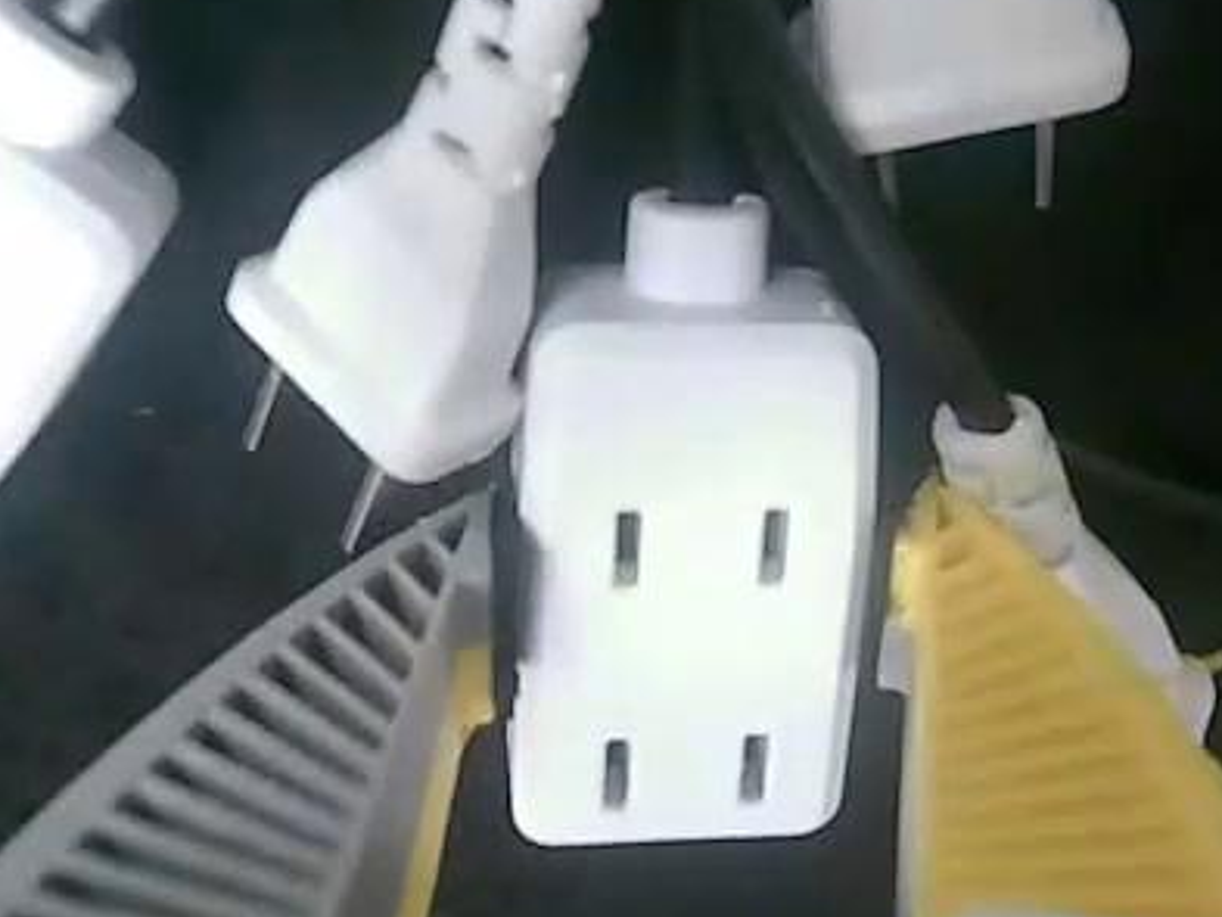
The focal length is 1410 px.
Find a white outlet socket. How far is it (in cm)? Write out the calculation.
Location: (688, 632)
Endpoints: (513, 518), (874, 522)
Span in pixels = sqrt((874 - 513)**2 + (522 - 518)**2) = 361 px
True span ~ 3.1 cm
Depth = focal length * true span / span in pixels = 1410 * 3.1 / 361 = 12.1 cm
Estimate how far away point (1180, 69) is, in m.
0.121
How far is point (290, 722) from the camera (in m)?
0.095
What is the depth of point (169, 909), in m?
0.081
